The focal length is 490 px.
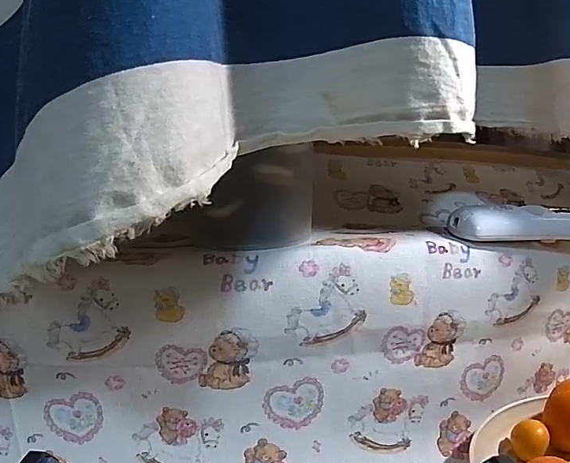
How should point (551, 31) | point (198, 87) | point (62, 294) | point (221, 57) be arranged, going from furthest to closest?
point (551, 31) → point (62, 294) → point (221, 57) → point (198, 87)

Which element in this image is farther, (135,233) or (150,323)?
(150,323)

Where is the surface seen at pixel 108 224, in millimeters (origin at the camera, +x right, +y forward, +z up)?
(-52, 138, 3)

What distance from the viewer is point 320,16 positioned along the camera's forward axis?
217mm

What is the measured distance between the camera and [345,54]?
0.714ft

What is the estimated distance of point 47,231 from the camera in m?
0.140

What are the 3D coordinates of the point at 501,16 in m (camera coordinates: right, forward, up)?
(0.161, 0.314, 0.168)

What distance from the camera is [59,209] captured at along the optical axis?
13.8cm

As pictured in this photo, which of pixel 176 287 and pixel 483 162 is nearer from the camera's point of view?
pixel 176 287

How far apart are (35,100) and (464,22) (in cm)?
19.5

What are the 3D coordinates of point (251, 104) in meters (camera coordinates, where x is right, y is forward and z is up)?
(-0.015, 0.224, 0.060)

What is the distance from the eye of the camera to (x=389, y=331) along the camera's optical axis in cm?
27.8

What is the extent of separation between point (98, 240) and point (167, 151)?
0.035 meters

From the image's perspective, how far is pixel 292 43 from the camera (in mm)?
223

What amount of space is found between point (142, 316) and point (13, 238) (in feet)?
0.325

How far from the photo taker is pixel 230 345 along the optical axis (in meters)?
0.258

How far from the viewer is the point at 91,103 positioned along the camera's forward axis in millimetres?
135

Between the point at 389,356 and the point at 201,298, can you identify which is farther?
the point at 389,356

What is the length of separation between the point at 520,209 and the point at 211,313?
210 mm

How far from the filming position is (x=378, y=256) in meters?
0.275

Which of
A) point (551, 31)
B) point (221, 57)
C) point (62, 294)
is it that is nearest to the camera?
point (221, 57)

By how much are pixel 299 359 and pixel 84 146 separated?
7.11 inches

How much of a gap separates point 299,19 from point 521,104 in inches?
7.66
